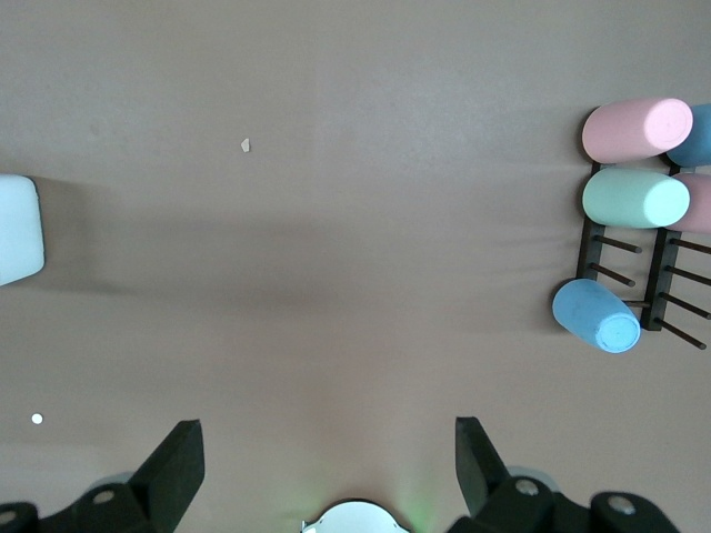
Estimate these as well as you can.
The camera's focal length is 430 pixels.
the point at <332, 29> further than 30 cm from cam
Yes.

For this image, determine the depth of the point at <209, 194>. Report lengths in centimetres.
60.5 cm.

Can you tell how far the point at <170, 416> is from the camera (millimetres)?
696 mm.

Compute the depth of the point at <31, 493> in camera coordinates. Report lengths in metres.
0.743 m.

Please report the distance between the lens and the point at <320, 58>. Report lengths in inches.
22.0 in.

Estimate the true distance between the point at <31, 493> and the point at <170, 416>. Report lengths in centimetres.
30.6 cm.

